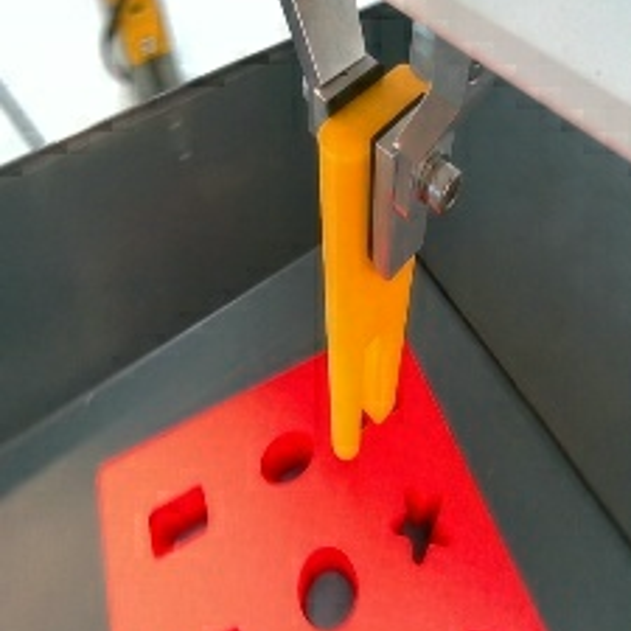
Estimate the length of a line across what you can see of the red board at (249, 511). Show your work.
Physical size ≈ 25.0 cm
Edges: (102, 511), (489, 511)
Size in the image = 489 - 102 = 387 px
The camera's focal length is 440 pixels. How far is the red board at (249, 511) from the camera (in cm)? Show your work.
Depth = focal length * physical size / size in the image = 440 * 25.0 / 387 = 28.4 cm
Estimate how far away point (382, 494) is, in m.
0.287
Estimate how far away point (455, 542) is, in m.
0.273
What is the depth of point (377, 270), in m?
0.147
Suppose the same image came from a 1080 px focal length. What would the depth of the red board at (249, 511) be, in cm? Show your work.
Depth = focal length * physical size / size in the image = 1080 * 25.0 / 387 = 69.8 cm
